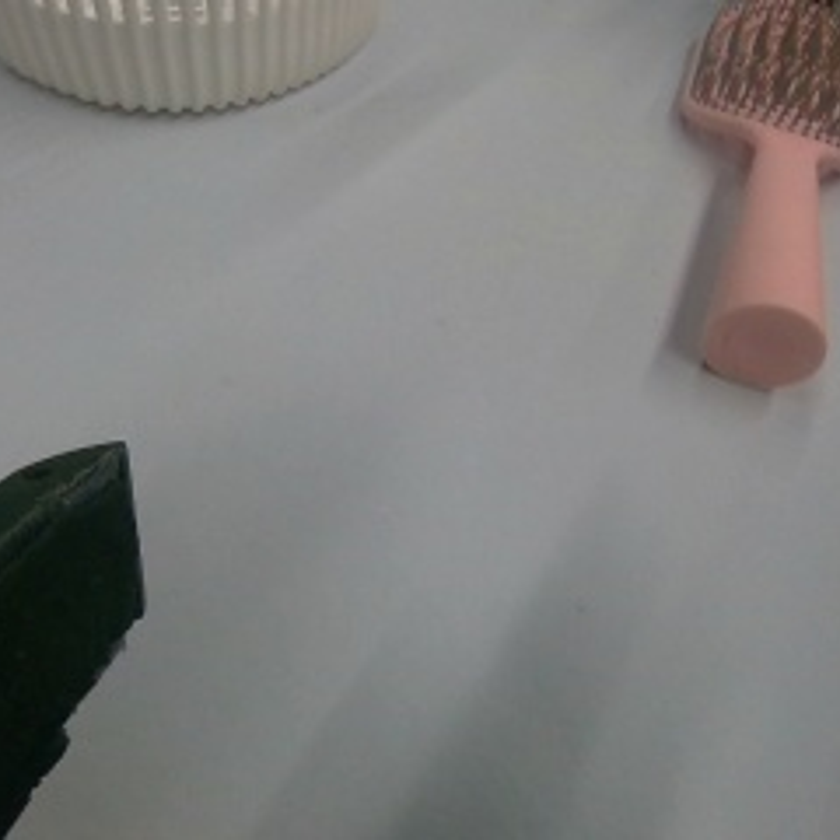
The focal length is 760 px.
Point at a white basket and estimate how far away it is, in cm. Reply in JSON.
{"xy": [127, 54], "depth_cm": 22.7}
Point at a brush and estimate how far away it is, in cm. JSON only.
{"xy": [792, 106], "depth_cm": 27.8}
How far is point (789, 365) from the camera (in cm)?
20.6
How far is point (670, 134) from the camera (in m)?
0.290
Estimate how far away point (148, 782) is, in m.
0.135
